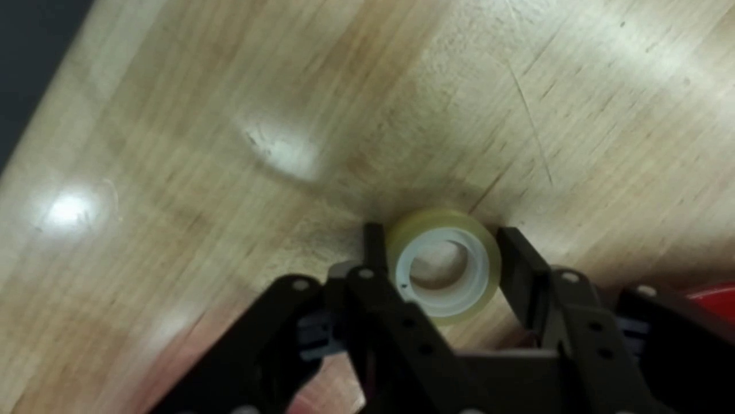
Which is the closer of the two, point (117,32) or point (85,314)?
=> I'd say point (117,32).
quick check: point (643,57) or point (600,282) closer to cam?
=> Point (643,57), by the look of it.
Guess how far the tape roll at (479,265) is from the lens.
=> I'd say 0.161 meters.
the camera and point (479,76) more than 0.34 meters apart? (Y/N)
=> N
